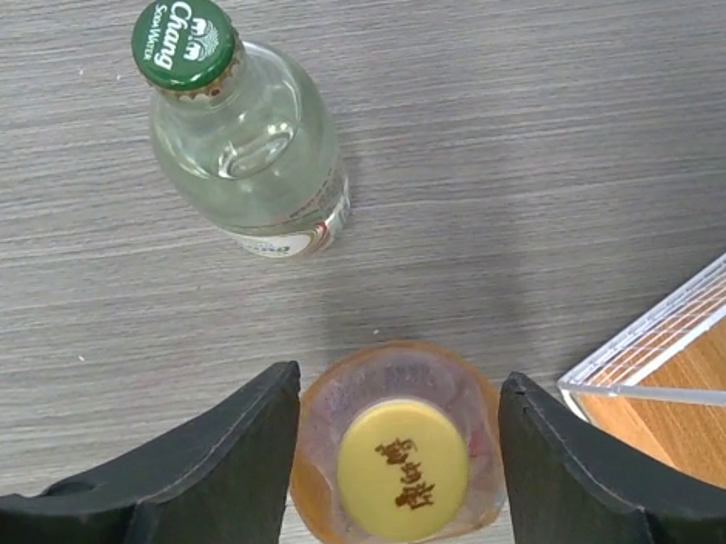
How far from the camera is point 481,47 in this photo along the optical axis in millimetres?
336

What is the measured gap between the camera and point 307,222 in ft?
0.81

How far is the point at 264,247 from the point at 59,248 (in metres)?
0.14

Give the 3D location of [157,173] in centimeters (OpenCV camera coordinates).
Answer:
(-10.9, -5.2, 33.5)

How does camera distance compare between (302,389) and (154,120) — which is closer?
(154,120)

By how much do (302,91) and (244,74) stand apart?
3.3 cm

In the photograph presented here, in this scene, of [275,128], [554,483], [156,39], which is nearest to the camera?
[554,483]

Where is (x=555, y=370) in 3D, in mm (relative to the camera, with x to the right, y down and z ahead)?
(100, 51, 306)

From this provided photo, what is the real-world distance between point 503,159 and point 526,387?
0.22 m

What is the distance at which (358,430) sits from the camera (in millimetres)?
138

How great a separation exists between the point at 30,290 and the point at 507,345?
0.25 meters

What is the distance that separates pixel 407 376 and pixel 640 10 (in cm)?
28.6

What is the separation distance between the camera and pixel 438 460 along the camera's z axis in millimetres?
134

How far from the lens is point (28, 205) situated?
336mm

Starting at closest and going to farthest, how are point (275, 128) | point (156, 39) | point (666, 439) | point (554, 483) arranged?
point (554, 483), point (156, 39), point (275, 128), point (666, 439)

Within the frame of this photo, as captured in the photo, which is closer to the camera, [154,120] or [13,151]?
[154,120]

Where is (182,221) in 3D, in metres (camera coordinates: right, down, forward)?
(-0.095, -0.026, 0.330)

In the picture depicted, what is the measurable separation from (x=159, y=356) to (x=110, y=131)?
4.93 inches

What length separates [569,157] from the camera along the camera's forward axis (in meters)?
0.32

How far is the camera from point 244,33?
34.5 centimetres

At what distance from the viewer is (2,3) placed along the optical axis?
13.97 inches

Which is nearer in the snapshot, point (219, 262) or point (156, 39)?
point (156, 39)

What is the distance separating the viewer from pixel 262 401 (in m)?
0.12
